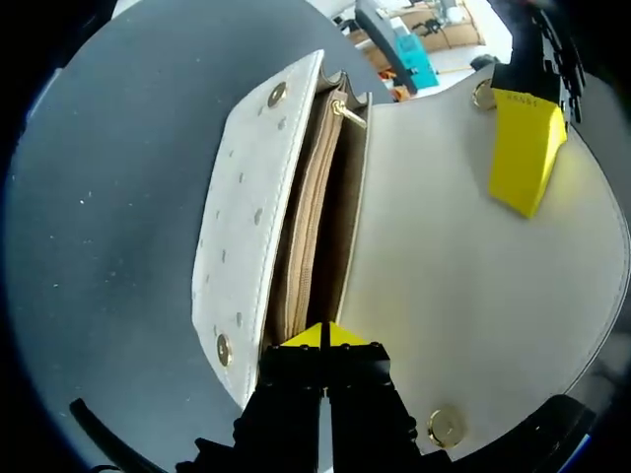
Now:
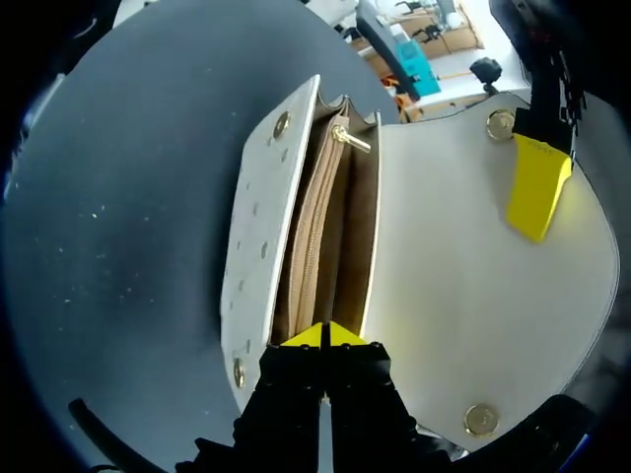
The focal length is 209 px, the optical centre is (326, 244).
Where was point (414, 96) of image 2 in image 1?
[412, 88]
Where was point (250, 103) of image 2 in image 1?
[237, 91]
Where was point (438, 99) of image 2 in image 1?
[435, 91]
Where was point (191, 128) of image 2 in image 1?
[177, 115]
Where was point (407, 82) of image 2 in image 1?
[405, 74]
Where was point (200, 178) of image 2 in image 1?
[184, 164]
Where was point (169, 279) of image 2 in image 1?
[151, 262]
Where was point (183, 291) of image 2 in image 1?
[165, 274]
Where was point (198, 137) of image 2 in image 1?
[184, 124]
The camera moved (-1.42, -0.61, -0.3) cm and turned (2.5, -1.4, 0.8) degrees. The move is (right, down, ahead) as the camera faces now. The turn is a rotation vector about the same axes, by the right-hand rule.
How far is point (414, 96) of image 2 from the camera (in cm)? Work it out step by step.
In image 1: (412, 88)
Lens distortion: too large to triangulate
Depth ~ 101.6 cm
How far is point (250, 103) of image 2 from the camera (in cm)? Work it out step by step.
In image 1: (237, 91)
Lens distortion: too large to triangulate
Depth ~ 19.6 cm
